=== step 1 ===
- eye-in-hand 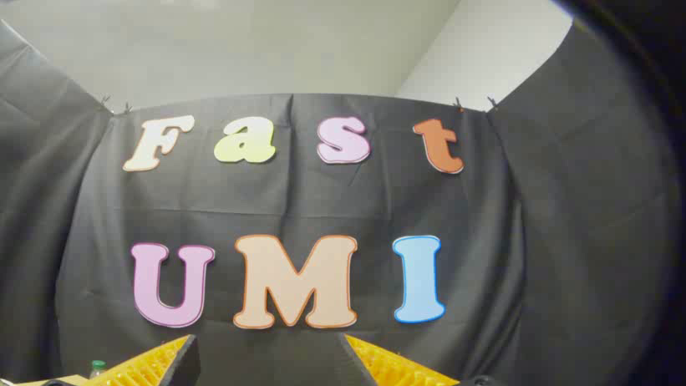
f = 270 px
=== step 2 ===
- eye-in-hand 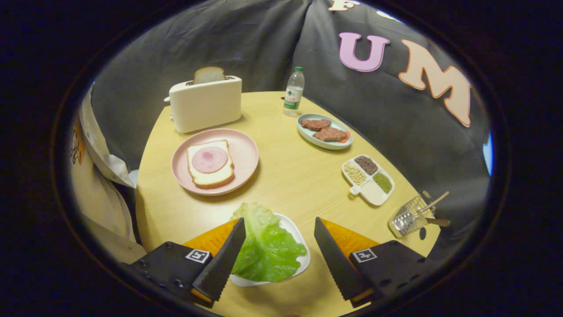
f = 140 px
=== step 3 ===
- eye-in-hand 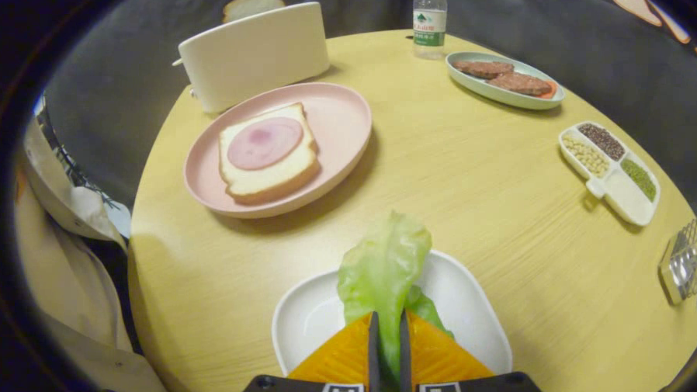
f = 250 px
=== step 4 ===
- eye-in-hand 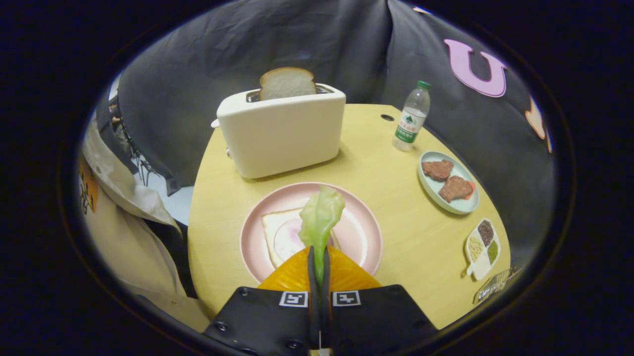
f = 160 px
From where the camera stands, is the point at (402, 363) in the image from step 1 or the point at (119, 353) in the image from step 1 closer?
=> The point at (402, 363) in the image from step 1.
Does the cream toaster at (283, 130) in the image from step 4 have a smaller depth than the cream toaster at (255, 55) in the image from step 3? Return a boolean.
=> True
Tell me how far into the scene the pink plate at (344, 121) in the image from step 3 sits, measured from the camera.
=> 26.8 centimeters.
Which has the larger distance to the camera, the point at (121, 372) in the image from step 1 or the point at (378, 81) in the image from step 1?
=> The point at (378, 81) in the image from step 1.
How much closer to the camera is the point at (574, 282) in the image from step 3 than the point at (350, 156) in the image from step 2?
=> 27.6 centimeters.
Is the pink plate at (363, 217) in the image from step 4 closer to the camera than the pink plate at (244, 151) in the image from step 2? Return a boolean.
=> True
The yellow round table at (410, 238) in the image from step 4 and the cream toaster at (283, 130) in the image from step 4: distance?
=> 29.5 centimeters.
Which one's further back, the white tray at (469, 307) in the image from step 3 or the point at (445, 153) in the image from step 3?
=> The point at (445, 153) in the image from step 3.
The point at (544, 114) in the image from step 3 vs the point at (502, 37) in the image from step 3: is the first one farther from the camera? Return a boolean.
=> False
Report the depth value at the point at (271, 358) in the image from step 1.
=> 55.6 centimeters.
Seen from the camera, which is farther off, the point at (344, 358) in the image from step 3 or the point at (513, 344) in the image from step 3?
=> The point at (513, 344) in the image from step 3.
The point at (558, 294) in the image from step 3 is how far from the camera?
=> 13.5 centimeters.
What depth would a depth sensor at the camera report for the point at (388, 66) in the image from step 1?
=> 202.2 centimeters.
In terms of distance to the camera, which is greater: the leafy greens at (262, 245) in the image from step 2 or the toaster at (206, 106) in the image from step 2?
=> The toaster.
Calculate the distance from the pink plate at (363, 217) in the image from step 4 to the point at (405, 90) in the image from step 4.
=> 69.5 centimeters.
